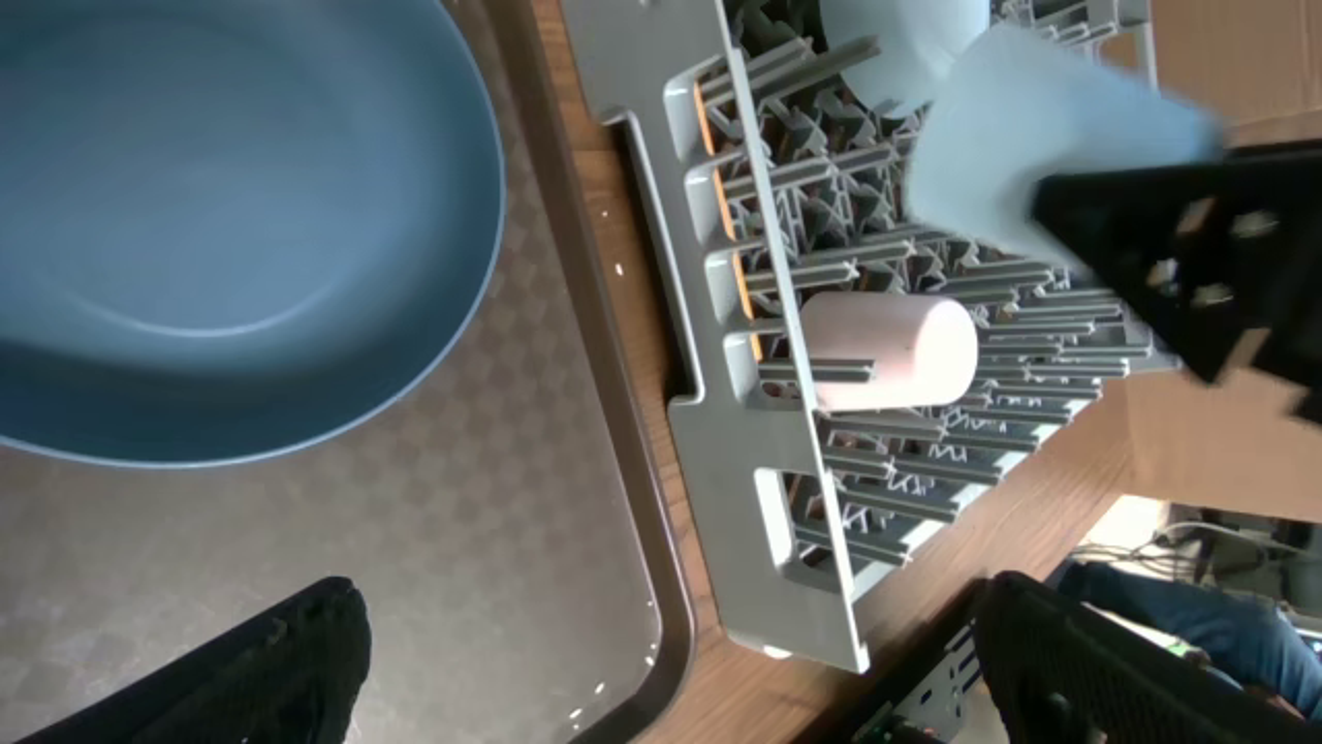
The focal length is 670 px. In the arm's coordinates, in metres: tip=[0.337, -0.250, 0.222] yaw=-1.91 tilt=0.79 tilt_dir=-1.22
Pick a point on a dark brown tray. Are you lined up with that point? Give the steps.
Dark brown tray: at (480, 505)
Where the gripper would land, going straight down: (325, 457)
Gap right in the image ≈ 0.067 m
Gap up in the image ≈ -0.026 m
Image right, in the arm's axes = (cos(yaw), sin(yaw)) = (cos(-1.91), sin(-1.91)) = (-0.333, -0.943)
Image up, in the arm's axes = (-sin(yaw), cos(yaw)) = (0.943, -0.333)
Move = gap right × image right + gap up × image up = 0.067 × (-0.333, -0.943) + (-0.026) × (0.943, -0.333) = (-0.047, -0.055) m
Target = tip + move = (0.337, -0.250) + (-0.047, -0.055) = (0.290, -0.305) m
Distance to move = √((-0.047)² + (-0.055)²) = 0.072 m
Lined up (within 0.02 m)? 0.072 ≥ 0.02, so no
